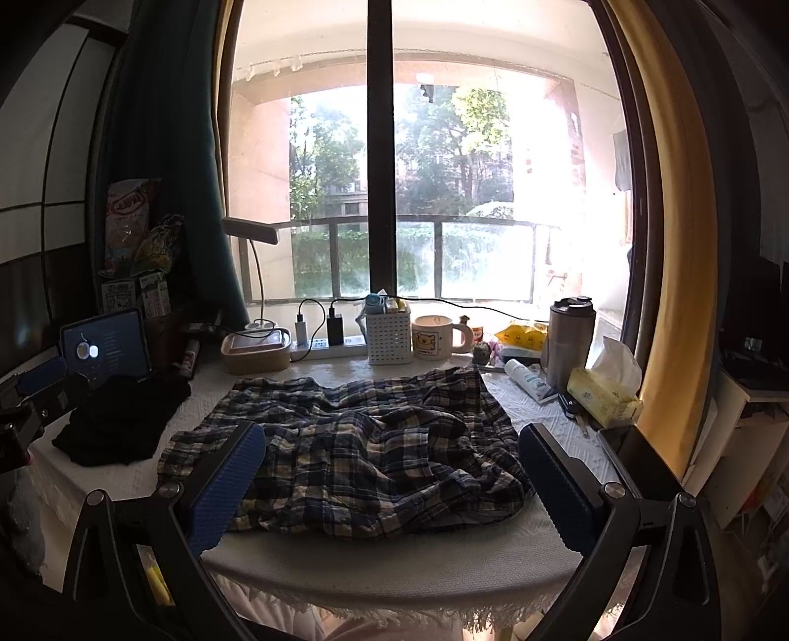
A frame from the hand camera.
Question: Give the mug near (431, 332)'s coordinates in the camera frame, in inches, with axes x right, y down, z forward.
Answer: (3.4, -0.5, 25.8)

